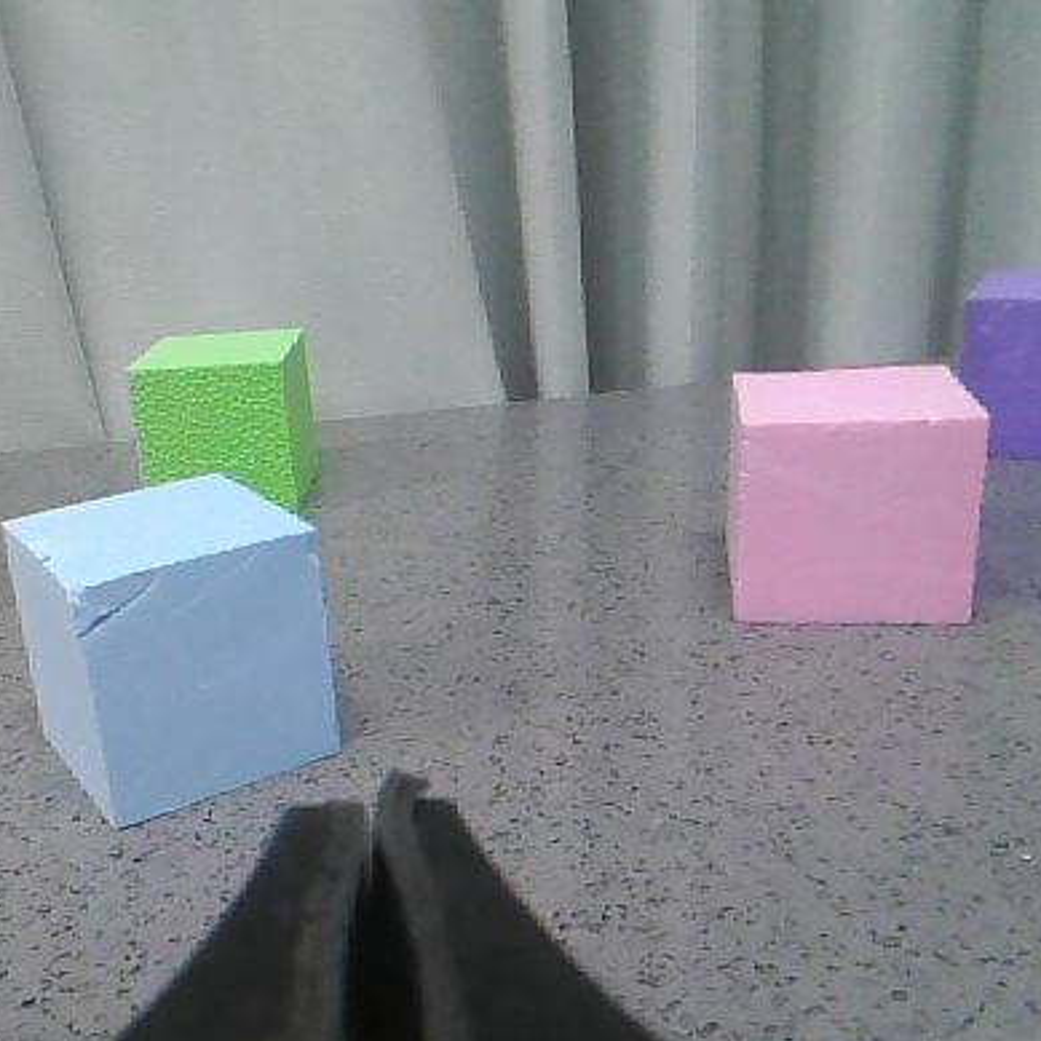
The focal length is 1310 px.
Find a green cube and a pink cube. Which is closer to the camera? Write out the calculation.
Green cube: pixel (218, 400), depth ~ 49.6 cm
Pink cube: pixel (855, 496), depth ~ 35.9 cm
Compare the depths: 35.9 < 49.6
Answer: pink cube
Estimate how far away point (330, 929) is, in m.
0.094
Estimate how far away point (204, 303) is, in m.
0.625
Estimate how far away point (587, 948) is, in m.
0.249
